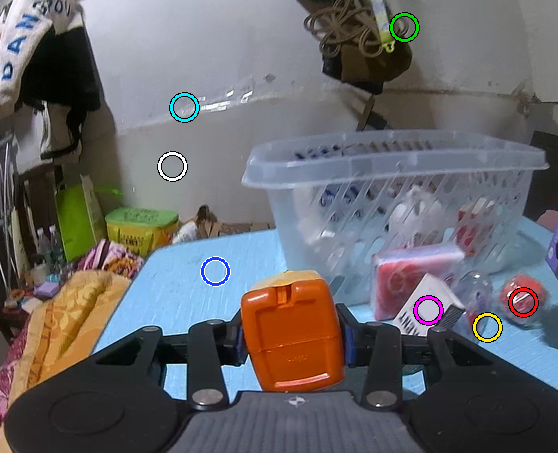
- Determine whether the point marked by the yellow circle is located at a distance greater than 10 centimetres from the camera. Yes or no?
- Yes.
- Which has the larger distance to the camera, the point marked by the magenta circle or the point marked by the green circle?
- I'd go with the point marked by the green circle.
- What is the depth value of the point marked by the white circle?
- It's roughly 102 centimetres from the lens.
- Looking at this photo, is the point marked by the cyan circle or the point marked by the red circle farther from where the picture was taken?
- The point marked by the cyan circle is farther.
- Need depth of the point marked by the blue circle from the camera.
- Around 33 centimetres.
